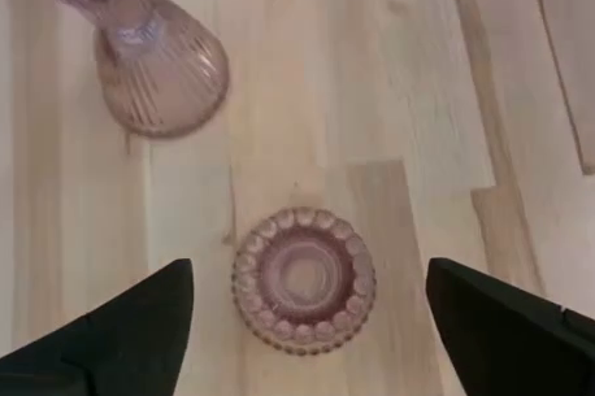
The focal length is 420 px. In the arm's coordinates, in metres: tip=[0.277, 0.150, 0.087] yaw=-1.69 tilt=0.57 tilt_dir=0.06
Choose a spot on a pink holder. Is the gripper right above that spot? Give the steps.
Pink holder: at (303, 279)
Going straight down, the gripper lands at: (325, 286)
Error right in the picture ≈ -0.010 m
Error up in the picture ≈ 0.003 m
Picture right, in the arm's axes = (cos(yaw), sin(yaw)) = (cos(-1.69), sin(-1.69)) = (-0.119, -0.993)
Picture up, in the arm's axes = (-sin(yaw), cos(yaw)) = (0.993, -0.119)
Move = error right · picture right + error up · picture up = -0.010 · (-0.119, -0.993) + 0.003 · (0.993, -0.119) = (0.004, 0.010) m
New position = tip + move = (0.277, 0.150) + (0.004, 0.010) = (0.281, 0.160) m
Distance to move = √(0.004² + 0.010²) = 0.011 m
Lined up (within 0.02 m)? 0.011 < 0.02, so yes
